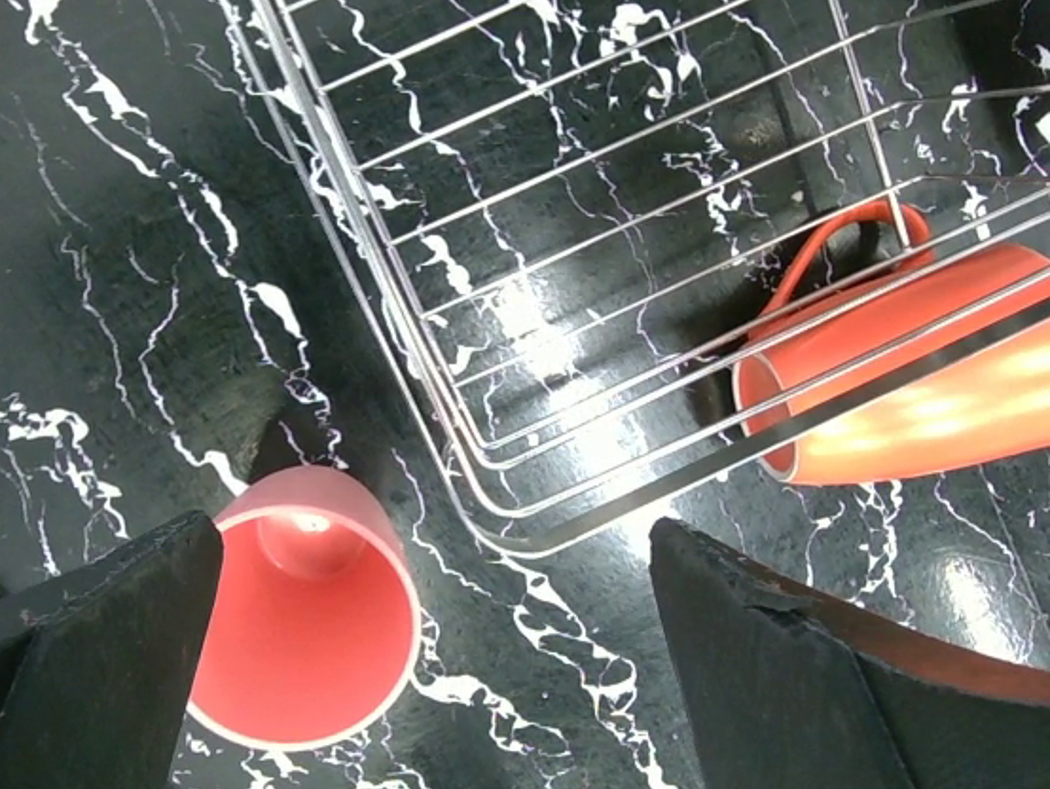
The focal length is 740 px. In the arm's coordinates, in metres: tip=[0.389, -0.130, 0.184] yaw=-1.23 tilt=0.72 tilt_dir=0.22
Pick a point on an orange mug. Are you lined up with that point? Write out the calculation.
Orange mug: pixel (933, 422)
Going straight down, the gripper lands at: (397, 417)
Gap right in the picture ≈ 0.190 m
Gap up in the picture ≈ 0.008 m
Picture right, in the arm's axes = (cos(yaw), sin(yaw)) = (cos(-1.23), sin(-1.23)) = (0.334, -0.942)
Picture up, in the arm's axes = (-sin(yaw), cos(yaw)) = (0.942, 0.334)
Move = gap right × picture right + gap up × picture up = 0.190 × (0.334, -0.942) + 0.008 × (0.942, 0.334) = (0.071, -0.176) m
New position = tip + move = (0.389, -0.130) + (0.071, -0.176) = (0.460, -0.306) m
Distance to move = √(0.071² + (-0.176)²) = 0.190 m
Lined up (within 0.02 m)? 0.190 ≥ 0.02, so no
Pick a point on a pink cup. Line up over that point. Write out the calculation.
Pink cup: pixel (304, 604)
Going straight down, the gripper lands at: (397, 417)
Gap right in the picture ≈ -0.039 m
Gap up in the picture ≈ -0.073 m
Picture right, in the arm's axes = (cos(yaw), sin(yaw)) = (cos(-1.23), sin(-1.23)) = (0.334, -0.942)
Picture up, in the arm's axes = (-sin(yaw), cos(yaw)) = (0.942, 0.334)
Move = gap right × picture right + gap up × picture up = -0.039 × (0.334, -0.942) + (-0.073) × (0.942, 0.334) = (-0.082, 0.012) m
New position = tip + move = (0.389, -0.130) + (-0.082, 0.012) = (0.307, -0.118) m
Distance to move = √((-0.082)² + 0.012²) = 0.083 m
Lined up before the move (within 0.02 m)? 0.083 ≥ 0.02, so no
